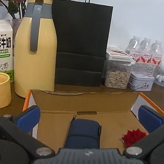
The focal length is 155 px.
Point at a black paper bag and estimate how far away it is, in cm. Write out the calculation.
Position in the image: (82, 42)
Edges: (71, 85), (83, 2)
Apparent size = sqrt((83 - 71)^2 + (85 - 2)^2) = 84 px
Real size ≈ 32.7 cm
Distance from the camera = focal length * real size / apparent size = 155 * 32.7 / 84 = 60.3 cm
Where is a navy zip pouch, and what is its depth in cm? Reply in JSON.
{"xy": [83, 134], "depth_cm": 30.4}
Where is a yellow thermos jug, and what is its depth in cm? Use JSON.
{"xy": [35, 46], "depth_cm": 39.4}
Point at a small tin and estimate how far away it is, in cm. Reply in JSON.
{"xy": [141, 81], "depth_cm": 64.1}
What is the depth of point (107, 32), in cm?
57.1
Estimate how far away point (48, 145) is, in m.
0.296
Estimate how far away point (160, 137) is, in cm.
6.9
